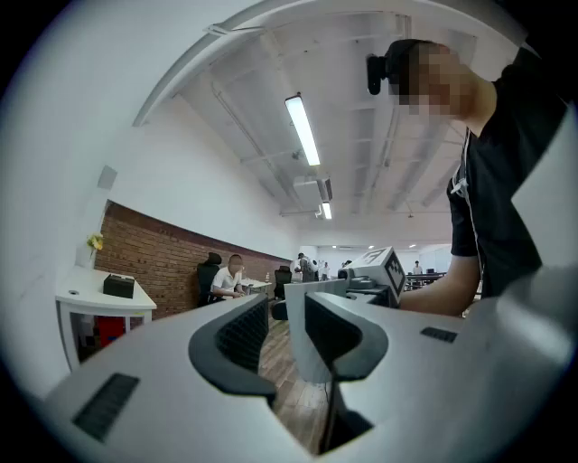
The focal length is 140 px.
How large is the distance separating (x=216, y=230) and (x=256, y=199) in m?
1.351

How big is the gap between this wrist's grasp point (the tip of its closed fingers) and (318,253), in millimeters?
5485

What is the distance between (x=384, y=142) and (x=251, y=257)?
11.923ft

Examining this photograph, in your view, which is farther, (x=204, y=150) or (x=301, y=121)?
(x=204, y=150)

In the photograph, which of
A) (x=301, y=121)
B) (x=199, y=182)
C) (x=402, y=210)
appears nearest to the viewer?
(x=301, y=121)

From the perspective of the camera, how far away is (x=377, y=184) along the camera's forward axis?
309.6cm

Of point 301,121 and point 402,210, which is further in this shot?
point 402,210

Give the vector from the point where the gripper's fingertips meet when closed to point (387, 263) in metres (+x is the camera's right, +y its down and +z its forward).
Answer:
(0.129, -0.007, 0.052)

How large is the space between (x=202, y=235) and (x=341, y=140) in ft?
9.360

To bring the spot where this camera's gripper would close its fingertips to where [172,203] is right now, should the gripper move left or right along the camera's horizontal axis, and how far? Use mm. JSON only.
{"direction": "left", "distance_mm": 1412}

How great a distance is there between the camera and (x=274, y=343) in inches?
62.81

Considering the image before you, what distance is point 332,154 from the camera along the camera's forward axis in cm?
249.6

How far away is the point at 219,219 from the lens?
205.7 centimetres

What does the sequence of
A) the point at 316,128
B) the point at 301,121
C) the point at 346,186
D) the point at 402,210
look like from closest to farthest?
the point at 301,121
the point at 316,128
the point at 346,186
the point at 402,210

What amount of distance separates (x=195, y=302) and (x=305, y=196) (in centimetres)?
290.5

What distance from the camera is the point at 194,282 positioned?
5.570 feet

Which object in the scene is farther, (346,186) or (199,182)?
(346,186)

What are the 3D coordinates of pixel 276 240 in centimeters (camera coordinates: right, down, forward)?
(-36.1, 31.9, 404.6)

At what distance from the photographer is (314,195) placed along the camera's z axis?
9.689 feet

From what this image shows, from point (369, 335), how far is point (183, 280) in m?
2.194

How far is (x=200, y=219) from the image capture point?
1.726 metres

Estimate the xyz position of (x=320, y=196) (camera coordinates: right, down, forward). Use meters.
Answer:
(0.705, -0.761, 2.979)

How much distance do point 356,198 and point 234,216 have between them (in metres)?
3.620

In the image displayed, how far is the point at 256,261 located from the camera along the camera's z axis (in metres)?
3.251

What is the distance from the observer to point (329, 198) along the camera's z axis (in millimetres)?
3050

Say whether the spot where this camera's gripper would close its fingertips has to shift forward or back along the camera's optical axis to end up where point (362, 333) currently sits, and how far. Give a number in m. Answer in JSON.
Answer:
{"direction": "back", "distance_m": 0.060}

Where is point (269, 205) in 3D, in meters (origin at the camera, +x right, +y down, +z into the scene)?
(-0.524, -0.670, 3.641)
